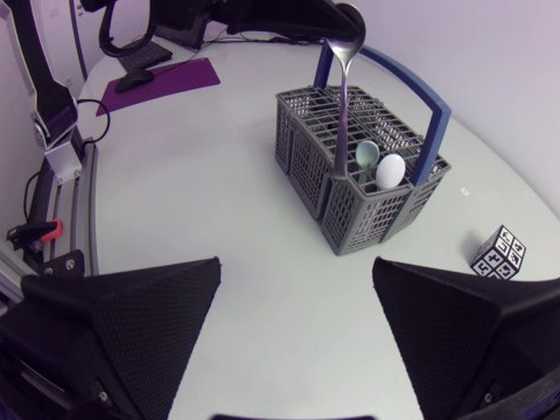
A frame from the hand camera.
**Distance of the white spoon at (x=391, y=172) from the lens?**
0.234 meters

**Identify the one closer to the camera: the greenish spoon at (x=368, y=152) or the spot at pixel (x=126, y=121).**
the greenish spoon at (x=368, y=152)

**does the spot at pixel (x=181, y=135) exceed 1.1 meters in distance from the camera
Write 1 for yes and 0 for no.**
0

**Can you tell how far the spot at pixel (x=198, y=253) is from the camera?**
0.323 meters

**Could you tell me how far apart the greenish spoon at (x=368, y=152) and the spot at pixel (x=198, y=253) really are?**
0.234 meters

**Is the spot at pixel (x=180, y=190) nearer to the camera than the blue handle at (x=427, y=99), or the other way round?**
the blue handle at (x=427, y=99)

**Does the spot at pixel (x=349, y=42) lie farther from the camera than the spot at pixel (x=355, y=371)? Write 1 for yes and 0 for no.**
0

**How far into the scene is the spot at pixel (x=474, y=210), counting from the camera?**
0.390 meters

